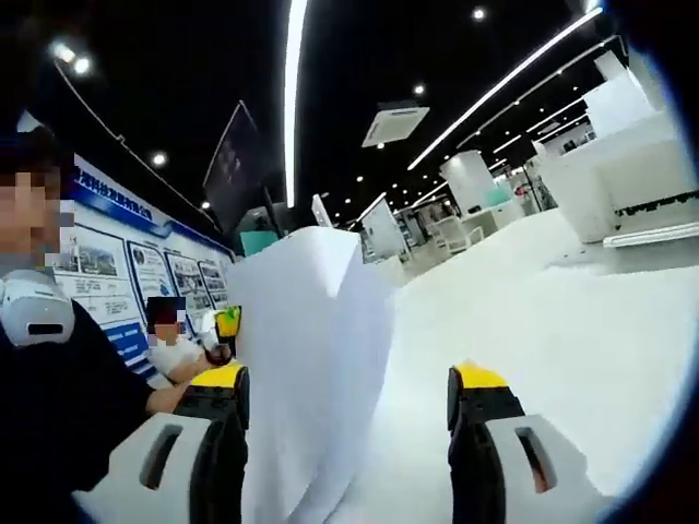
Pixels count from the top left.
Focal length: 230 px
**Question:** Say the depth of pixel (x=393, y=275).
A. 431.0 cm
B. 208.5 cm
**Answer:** B.

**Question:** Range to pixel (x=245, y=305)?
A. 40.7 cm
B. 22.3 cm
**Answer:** B.

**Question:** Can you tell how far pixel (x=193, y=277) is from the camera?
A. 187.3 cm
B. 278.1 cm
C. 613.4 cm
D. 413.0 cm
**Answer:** B.

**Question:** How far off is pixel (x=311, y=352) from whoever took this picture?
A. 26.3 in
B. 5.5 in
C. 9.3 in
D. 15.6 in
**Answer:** B.

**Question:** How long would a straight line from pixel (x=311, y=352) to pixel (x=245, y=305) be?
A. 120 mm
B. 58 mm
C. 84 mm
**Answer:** A.

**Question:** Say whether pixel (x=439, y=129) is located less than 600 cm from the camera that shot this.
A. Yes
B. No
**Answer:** A.

